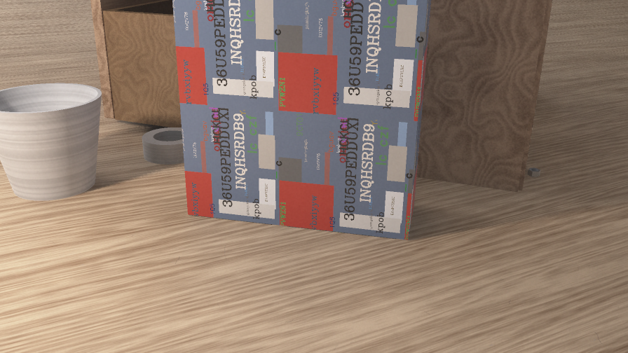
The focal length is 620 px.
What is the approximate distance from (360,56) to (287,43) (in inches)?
1.92

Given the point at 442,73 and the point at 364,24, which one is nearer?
the point at 364,24

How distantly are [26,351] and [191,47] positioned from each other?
0.215 meters

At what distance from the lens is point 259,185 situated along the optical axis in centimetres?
44.6

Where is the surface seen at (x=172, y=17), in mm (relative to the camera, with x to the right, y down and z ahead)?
(-137, -153, 595)

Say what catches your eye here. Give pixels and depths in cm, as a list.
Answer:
- cup (50, 139): 46.5 cm

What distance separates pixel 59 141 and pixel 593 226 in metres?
0.409

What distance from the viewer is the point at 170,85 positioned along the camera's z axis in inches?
24.55

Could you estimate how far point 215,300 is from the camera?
36.5cm

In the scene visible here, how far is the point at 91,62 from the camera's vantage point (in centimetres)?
96.8

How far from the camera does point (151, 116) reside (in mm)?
645

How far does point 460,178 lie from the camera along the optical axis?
533mm

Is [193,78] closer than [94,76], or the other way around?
[193,78]

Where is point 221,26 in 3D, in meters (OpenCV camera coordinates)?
(-0.061, -0.100, 0.408)

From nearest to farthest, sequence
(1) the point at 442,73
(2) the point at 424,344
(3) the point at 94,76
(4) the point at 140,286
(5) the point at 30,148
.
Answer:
(2) the point at 424,344
(4) the point at 140,286
(5) the point at 30,148
(1) the point at 442,73
(3) the point at 94,76

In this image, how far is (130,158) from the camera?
1.904 ft

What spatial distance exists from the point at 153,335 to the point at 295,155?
0.520 ft

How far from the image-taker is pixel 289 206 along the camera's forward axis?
1.468ft
